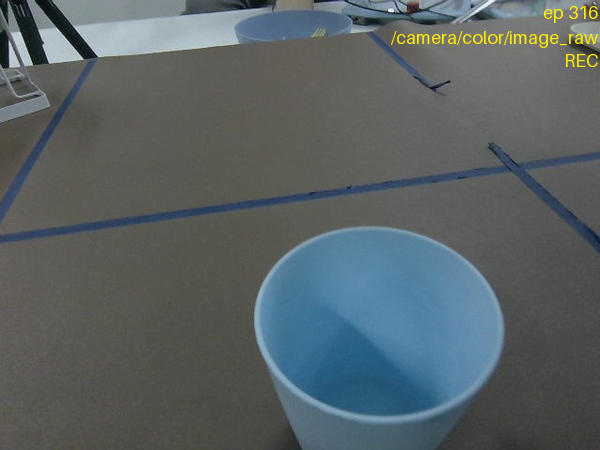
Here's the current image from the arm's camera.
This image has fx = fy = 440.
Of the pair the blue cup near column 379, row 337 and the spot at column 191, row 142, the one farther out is the spot at column 191, row 142.
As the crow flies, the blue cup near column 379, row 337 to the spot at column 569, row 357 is 10 cm.
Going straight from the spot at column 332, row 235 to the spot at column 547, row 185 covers 24 cm.
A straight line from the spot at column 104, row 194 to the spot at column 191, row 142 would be 10 cm long.
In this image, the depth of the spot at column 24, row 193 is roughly 35 cm.
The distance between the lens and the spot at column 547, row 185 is 33 cm.
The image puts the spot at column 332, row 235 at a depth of 16 cm.
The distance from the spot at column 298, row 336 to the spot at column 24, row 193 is 29 cm.
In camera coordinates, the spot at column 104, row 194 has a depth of 34 cm.
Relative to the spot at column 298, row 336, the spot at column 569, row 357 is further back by 4 cm.
